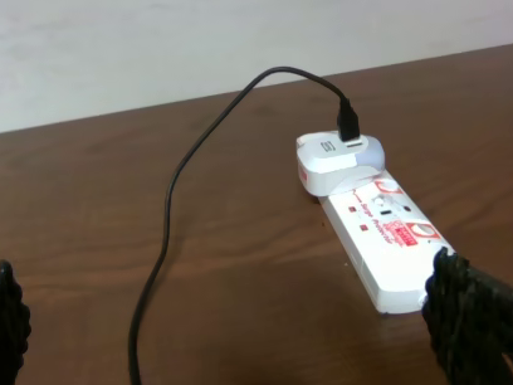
The white adapter seen at (333, 159) lies ahead of the gripper tips, along the gripper axis, by 0.23 meters.
In the photo, the white adapter seen at (333, 159) is found to the right of the gripper.
